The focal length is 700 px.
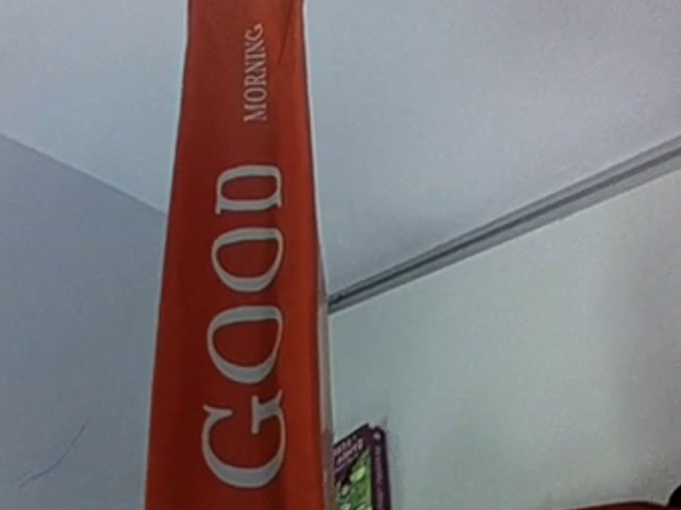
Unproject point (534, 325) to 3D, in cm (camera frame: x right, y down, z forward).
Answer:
(16.8, 5.8, 58.3)

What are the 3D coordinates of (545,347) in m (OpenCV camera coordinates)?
(0.171, 0.073, 0.558)

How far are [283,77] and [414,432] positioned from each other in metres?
0.551

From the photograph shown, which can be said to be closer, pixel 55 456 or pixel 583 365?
pixel 583 365

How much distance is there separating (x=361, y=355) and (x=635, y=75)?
0.470 m

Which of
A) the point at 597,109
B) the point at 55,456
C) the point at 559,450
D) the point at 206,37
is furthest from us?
the point at 55,456

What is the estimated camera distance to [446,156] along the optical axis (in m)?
0.673

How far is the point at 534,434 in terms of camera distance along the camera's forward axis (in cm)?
51.6

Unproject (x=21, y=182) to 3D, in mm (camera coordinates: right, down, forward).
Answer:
(-423, -105, 859)

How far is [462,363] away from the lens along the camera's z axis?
0.648m

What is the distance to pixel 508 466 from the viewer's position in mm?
523

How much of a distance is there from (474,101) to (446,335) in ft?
0.781

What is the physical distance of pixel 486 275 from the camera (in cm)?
68.7

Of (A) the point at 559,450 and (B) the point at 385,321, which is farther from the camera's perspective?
(B) the point at 385,321

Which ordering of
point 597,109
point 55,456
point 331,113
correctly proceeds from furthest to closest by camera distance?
point 55,456 → point 331,113 → point 597,109

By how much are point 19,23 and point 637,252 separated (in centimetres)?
62.0

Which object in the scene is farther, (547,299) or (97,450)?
(97,450)

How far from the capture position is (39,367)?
807mm

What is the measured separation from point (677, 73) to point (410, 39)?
0.216 metres

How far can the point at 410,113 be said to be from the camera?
0.635 meters

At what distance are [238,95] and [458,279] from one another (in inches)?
23.23

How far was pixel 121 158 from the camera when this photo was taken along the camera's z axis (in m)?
0.848

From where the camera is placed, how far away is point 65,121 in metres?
0.797
